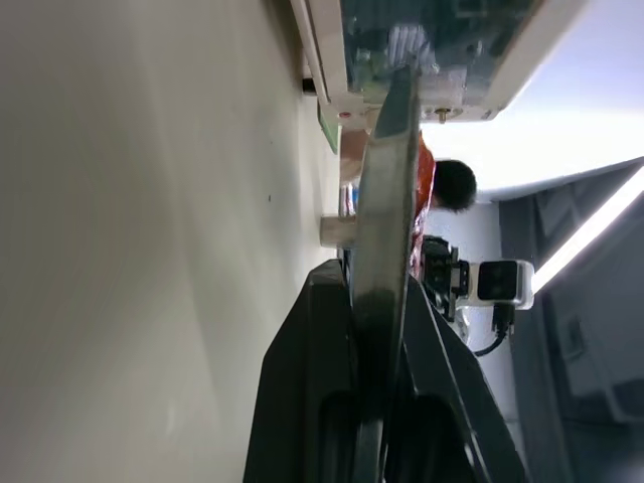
Looking at this photo, what's the depth of point (207, 343)?
0.125 meters
Tell me how far into the scene point (401, 373) sits, measured from the camera.
0.061 meters
Between point (324, 286) and point (201, 257), what's closest to the camera?
Point (324, 286)
So how far away from us is point (186, 250) in this picture?
0.111 meters
depth of point (146, 102)
0.091 meters
Compute the depth of point (204, 321) in camera coordinates.
0.123 meters
Quick check: how far is point (186, 250) from point (401, 373)?
0.073 meters
